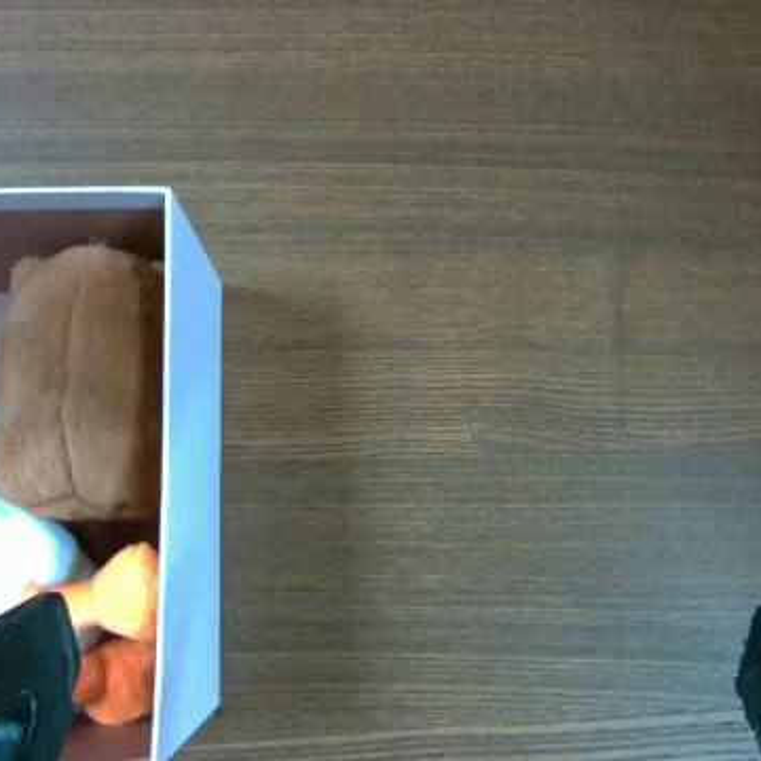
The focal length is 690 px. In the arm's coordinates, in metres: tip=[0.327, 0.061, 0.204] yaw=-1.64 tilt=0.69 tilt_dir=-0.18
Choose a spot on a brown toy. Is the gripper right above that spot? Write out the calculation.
Brown toy: at (72, 463)
Where the gripper would land: (375, 581)
Gap right in the picture ~ -0.108 m
Gap up in the picture ~ 0.041 m
Picture right, in the arm's axes = (cos(yaw), sin(yaw)) = (cos(-1.64), sin(-1.64)) = (-0.069, -0.998)
Picture up, in the arm's axes = (-sin(yaw), cos(yaw)) = (0.998, -0.069)
Move = gap right * picture right + gap up * picture up = -0.108 * (-0.069, -0.998) + 0.041 * (0.998, -0.069) = (0.048, 0.105) m
Target = tip + move = (0.327, 0.061) + (0.048, 0.105) = (0.375, 0.166) m
Length of the move = sqrt(0.048**2 + 0.105**2) = 0.115 m
Lined up (within 0.02 m)? 0.115 >= 0.02, so no
